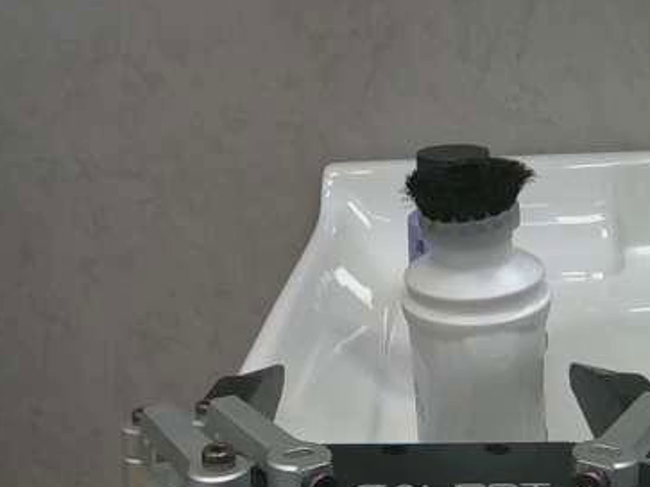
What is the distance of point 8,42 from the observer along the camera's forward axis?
1.794ft

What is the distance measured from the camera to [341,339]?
37.6 cm

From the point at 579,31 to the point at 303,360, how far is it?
315 millimetres

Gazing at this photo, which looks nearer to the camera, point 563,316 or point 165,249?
point 563,316

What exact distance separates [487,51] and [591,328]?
0.212 m

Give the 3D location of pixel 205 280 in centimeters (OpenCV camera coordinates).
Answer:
(-9.7, 3.0, 59.2)

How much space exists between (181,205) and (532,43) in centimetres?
29.6

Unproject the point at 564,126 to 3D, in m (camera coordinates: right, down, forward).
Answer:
(0.177, -0.087, 0.504)

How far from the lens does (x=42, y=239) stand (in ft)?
1.969

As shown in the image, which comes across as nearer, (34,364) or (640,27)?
(640,27)

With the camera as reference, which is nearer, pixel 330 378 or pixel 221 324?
pixel 330 378

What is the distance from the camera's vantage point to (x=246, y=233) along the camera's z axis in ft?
1.877

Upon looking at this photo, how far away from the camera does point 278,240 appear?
0.570 metres

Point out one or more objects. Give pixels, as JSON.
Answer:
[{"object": "black cap", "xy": [452, 156]}]

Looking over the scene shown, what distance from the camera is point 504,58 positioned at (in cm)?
49.5

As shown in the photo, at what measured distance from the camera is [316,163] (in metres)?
0.543

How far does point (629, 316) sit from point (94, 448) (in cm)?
49.0

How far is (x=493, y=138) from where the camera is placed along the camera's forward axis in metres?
0.515
